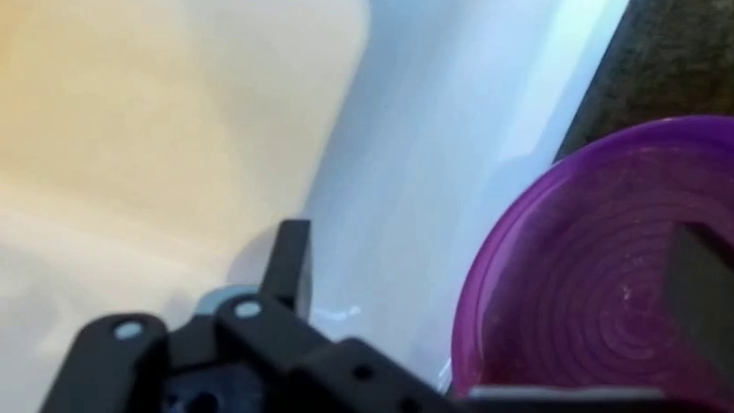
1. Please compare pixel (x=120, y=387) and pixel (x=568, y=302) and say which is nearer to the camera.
Pixel (x=120, y=387) is closest.
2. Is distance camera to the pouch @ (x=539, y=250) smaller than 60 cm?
No pouch in view, so I can't say.
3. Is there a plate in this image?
yes
